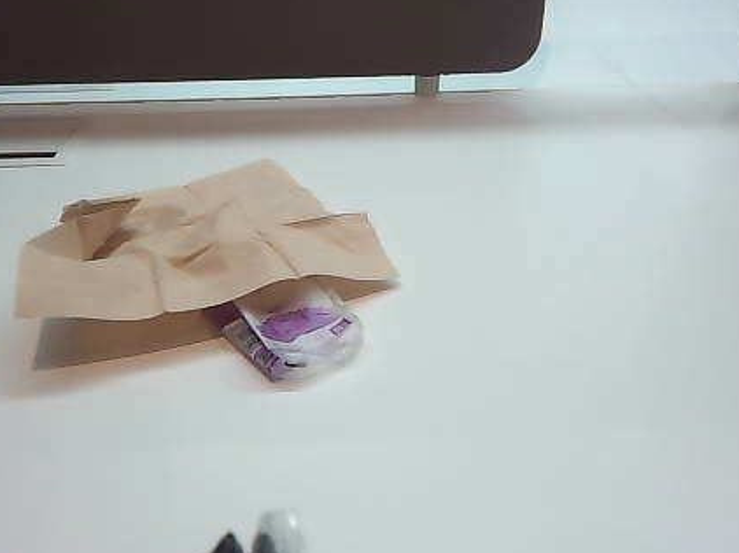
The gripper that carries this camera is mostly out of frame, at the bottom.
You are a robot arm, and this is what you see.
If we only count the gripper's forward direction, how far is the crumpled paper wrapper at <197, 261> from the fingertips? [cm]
29.6 cm.
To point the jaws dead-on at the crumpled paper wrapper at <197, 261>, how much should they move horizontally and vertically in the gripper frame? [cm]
The gripper should go 6.7 cm to the left and 15.3 cm down.
